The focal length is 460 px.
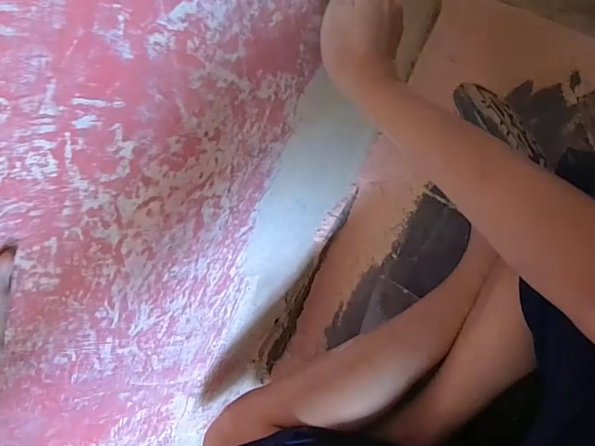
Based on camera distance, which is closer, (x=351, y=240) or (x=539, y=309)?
(x=539, y=309)

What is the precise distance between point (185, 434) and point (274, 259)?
299 millimetres

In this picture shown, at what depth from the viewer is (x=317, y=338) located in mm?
677

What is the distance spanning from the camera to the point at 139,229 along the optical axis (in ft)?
1.168

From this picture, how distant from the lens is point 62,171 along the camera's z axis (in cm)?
27.3

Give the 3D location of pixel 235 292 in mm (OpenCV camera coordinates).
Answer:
(-72, 81, 523)

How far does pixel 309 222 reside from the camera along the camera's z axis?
579mm

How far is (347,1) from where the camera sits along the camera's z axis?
0.345 meters

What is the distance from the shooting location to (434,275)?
0.593 meters

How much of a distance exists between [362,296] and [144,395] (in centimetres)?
32.7

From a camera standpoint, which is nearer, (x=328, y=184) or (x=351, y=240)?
(x=328, y=184)

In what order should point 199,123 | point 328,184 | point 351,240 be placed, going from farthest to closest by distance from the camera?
1. point 351,240
2. point 328,184
3. point 199,123

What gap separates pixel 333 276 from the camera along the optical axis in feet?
2.154

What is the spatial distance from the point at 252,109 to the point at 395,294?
0.352 m

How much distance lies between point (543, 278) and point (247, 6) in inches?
12.07

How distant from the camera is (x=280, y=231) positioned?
1.757ft

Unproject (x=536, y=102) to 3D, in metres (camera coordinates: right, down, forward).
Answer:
(0.306, -0.150, 0.517)

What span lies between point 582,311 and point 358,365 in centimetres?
28.5

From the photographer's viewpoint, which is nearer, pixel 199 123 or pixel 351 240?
pixel 199 123

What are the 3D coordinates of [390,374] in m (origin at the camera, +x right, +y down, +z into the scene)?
(0.105, 0.179, 0.509)

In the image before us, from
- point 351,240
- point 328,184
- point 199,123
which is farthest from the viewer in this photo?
point 351,240

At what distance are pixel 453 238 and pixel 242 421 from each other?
1.170 feet

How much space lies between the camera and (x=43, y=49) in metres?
0.219
